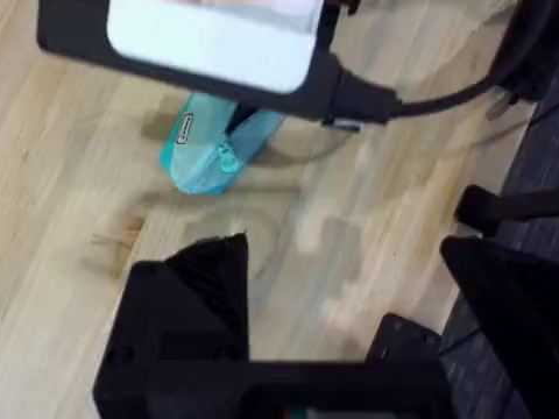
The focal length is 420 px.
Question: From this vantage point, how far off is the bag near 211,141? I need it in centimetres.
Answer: 38.9 cm, roughly.

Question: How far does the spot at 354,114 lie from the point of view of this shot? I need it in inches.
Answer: 7.6 in or so.

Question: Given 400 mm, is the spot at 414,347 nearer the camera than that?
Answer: No

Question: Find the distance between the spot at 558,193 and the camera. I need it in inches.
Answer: Around 15.2 in.

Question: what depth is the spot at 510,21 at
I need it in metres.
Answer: Estimated at 0.530 m.

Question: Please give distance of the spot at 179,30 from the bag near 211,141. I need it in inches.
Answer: Straight line: 8.6 in.

